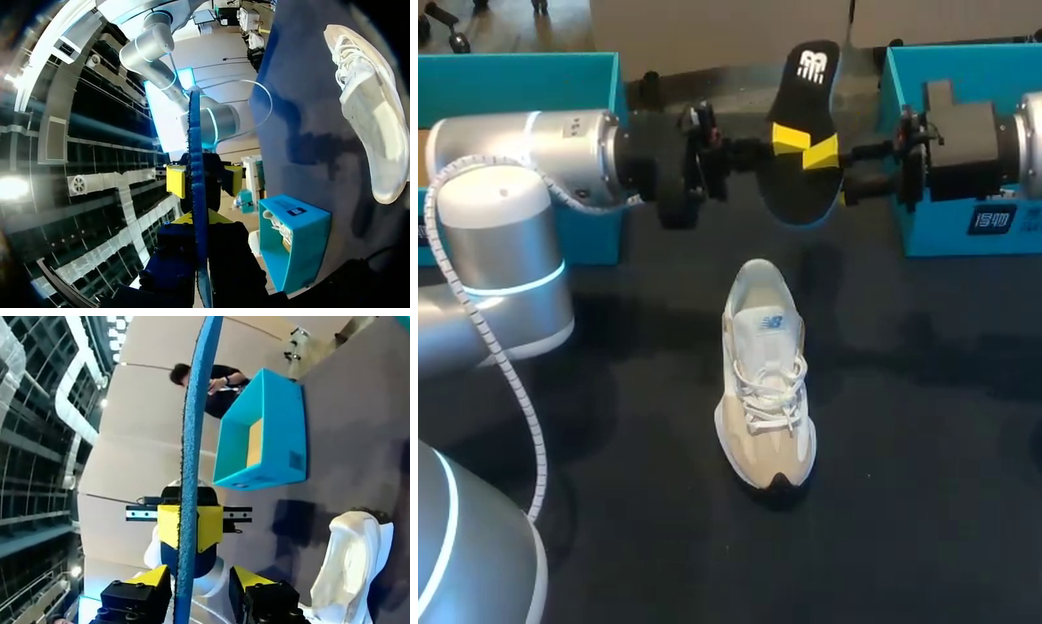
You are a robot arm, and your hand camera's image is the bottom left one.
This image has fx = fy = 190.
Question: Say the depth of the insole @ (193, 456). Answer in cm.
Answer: About 8.2cm from the camera.

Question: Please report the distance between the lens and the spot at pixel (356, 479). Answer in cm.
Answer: Roughly 27.2cm from the viewpoint.

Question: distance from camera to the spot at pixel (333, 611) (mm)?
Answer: It's 127mm away.

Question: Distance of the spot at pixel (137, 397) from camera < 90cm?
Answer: No.

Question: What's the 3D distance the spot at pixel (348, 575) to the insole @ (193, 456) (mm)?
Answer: Straight line: 322mm.

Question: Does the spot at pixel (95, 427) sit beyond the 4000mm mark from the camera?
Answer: Yes.

